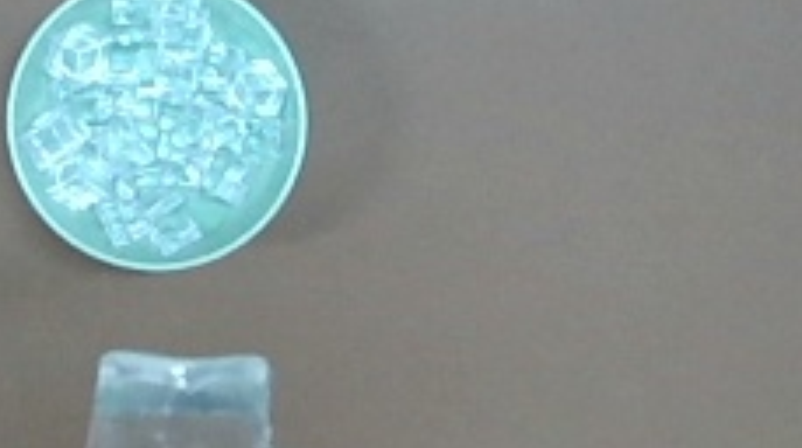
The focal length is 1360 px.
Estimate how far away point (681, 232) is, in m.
0.655
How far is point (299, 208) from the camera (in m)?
0.659
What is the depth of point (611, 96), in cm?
65.4
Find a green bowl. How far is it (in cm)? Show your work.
Position in the image: (225, 225)
Edges: (8, 122), (306, 122)
Span in pixels = 306 - 8 = 298 px
Physical span ≈ 13.5 cm
Depth = focal length * physical span / span in pixels = 1360 * 13.5 / 298 = 61.6 cm
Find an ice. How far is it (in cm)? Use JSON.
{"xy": [176, 421], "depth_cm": 15.8}
